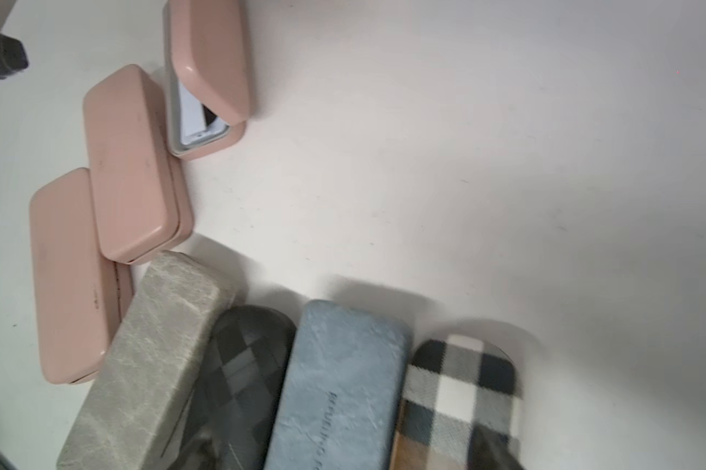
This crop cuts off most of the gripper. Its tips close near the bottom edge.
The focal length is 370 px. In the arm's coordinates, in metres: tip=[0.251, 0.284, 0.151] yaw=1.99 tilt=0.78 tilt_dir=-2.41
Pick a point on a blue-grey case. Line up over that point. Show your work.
Blue-grey case: pixel (337, 392)
Spot straight below the gripper: (394, 394)
Offset right in the image ≈ -0.033 m
Offset up in the image ≈ -0.001 m
Image right, in the arm's axes = (cos(yaw), sin(yaw)) = (cos(1.99), sin(1.99)) = (-0.407, 0.913)
Image up, in the arm's axes = (-sin(yaw), cos(yaw)) = (-0.913, -0.407)
Move = offset right × image right + offset up × image up = -0.033 × (-0.407, 0.913) + (-0.001) × (-0.913, -0.407) = (0.014, -0.030) m
New position = tip + move = (0.251, 0.284) + (0.014, -0.030) = (0.265, 0.254) m
Length of the move = √(0.014² + (-0.030)²) = 0.033 m
Already lined up (within 0.02 m)? 0.033 ≥ 0.02, so no
